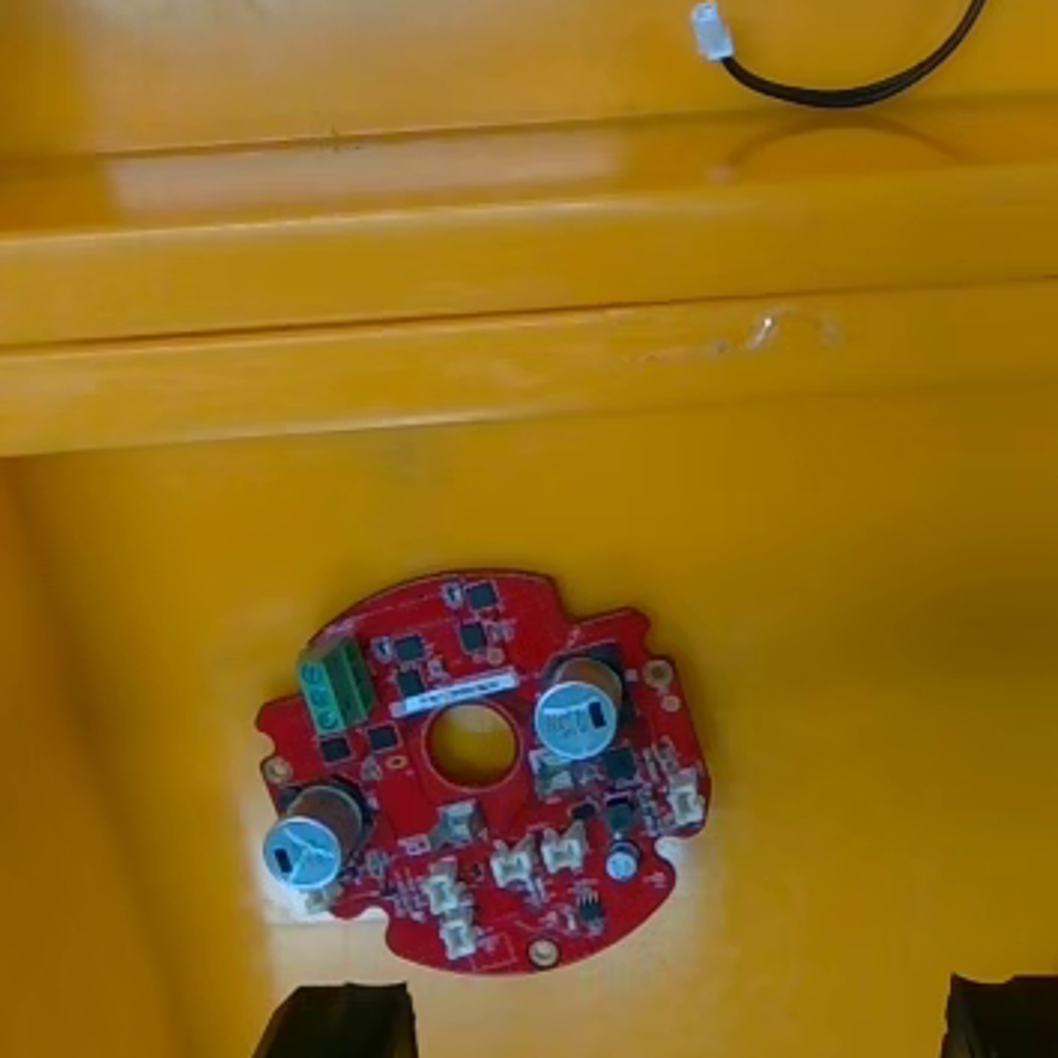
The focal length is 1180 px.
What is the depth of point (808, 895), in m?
0.270
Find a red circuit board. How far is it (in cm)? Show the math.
Position in the image: (431, 856)
Edge pixels: (364, 814), (685, 708)
Size in pixels = sqrt((685 - 364)^2 + (814 - 708)^2) = 338 px
Physical size ≈ 7.3 cm
Depth = focal length * physical size / size in pixels = 1180 * 7.3 / 338 = 25.5 cm
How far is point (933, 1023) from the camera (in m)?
0.284
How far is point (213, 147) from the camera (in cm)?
21.4
